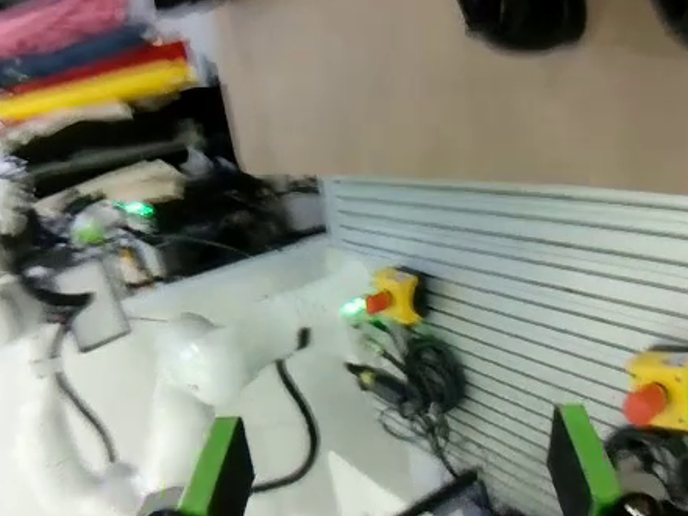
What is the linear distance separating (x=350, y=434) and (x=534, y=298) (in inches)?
27.02

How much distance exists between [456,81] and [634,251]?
271mm

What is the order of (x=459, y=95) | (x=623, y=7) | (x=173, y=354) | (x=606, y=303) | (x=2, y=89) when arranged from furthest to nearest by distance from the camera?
(x=2, y=89) > (x=173, y=354) > (x=606, y=303) > (x=459, y=95) > (x=623, y=7)

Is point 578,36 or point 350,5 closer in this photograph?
point 578,36

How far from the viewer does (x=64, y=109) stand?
5.940ft

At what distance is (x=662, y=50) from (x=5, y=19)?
2080 millimetres

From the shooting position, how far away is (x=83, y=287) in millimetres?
1136

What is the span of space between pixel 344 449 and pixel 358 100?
844 mm

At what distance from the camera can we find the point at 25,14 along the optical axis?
168.8 cm

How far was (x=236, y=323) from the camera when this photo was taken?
0.94 metres

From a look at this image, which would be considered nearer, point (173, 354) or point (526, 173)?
point (526, 173)

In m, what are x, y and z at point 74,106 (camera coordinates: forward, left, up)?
(1.818, 0.969, 0.533)

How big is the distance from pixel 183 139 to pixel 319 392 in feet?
4.05

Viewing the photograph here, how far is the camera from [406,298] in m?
0.91

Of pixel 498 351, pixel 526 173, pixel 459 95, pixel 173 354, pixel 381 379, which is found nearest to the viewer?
pixel 526 173

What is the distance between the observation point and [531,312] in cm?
74.6

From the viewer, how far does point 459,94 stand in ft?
1.81

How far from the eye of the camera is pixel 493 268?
784 millimetres

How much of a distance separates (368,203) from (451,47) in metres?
0.50

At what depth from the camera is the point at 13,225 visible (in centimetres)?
75.5

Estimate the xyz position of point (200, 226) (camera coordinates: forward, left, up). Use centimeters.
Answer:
(336.9, 87.4, 18.9)

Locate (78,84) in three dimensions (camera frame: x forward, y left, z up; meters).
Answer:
(1.811, 0.955, 0.611)

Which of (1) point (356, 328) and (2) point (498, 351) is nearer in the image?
(2) point (498, 351)
